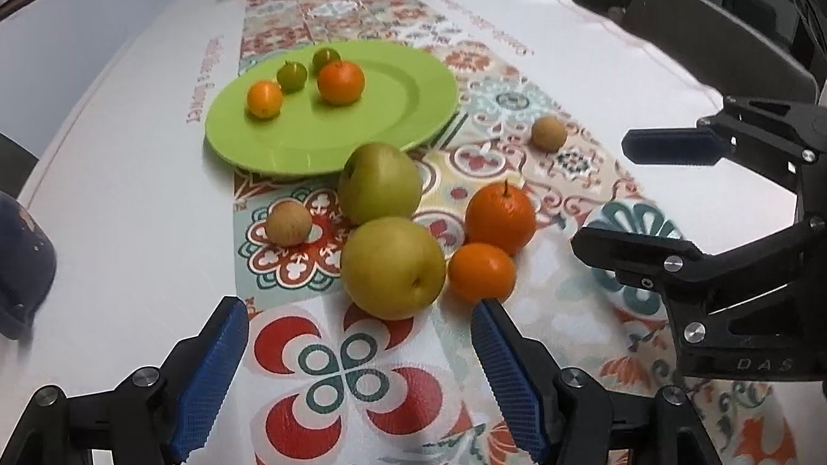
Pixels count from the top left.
Prompt: In a mirrored copy of the camera image, which side of the orange at pixel (480, 271) would the small brown fruit at pixel (290, 221) appear on: left or right?
a. left b. right
Response: b. right

Prompt: If this photo were printed on thin paper and viewed through the back against a light, would the orange at pixel (480, 271) appear to the right or left of the small brown fruit at pixel (290, 221)?
a. left b. right
Response: a. left

